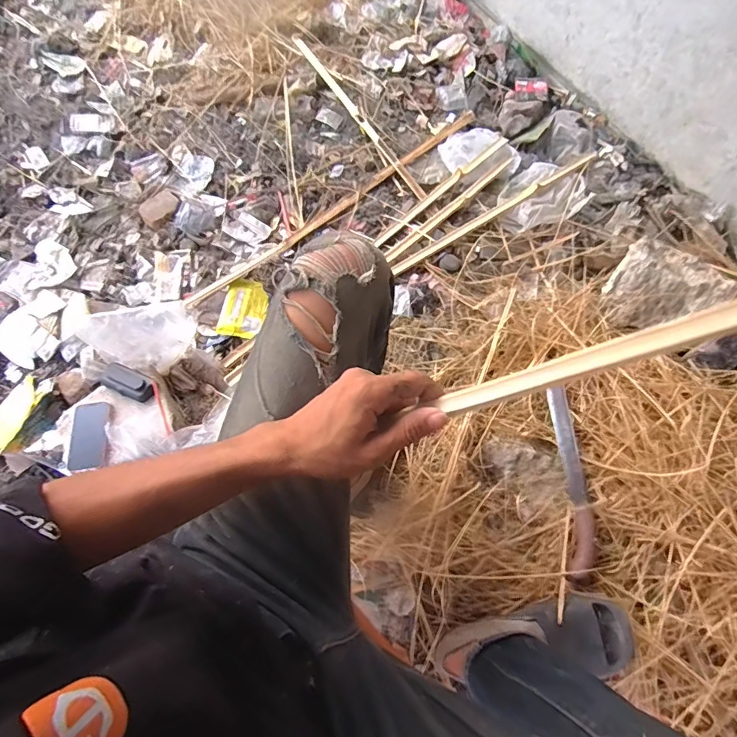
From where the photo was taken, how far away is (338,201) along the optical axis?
1.10 meters

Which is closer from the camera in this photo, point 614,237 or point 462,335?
point 462,335

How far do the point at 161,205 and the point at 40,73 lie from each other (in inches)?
23.67

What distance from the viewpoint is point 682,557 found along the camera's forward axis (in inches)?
28.76

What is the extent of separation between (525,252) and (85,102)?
1.25m

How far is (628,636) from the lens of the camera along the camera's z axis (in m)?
0.68

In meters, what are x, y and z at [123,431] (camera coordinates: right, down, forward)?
(-0.445, 0.114, 0.790)

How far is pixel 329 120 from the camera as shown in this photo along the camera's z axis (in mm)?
1192

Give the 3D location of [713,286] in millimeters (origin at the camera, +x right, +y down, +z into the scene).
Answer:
(703, -167, 885)

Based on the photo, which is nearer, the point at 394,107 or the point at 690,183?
the point at 690,183

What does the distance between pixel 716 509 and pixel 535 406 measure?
13.28 inches

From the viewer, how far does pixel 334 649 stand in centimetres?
43.2

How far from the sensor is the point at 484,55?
1.26m

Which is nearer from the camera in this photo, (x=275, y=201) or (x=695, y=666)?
(x=695, y=666)

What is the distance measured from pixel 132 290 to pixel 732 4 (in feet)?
4.40

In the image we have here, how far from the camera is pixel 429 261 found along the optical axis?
1.01 meters

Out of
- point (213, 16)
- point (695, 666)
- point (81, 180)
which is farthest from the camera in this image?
point (213, 16)

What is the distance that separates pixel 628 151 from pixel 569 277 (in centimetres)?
38.2

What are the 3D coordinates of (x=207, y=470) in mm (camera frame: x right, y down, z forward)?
(-124, 79, 334)

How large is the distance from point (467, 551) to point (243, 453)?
1.901 feet

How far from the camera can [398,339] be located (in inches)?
36.89

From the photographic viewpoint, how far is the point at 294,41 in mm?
1241

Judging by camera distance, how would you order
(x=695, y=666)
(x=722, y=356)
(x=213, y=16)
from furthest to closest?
1. (x=213, y=16)
2. (x=722, y=356)
3. (x=695, y=666)
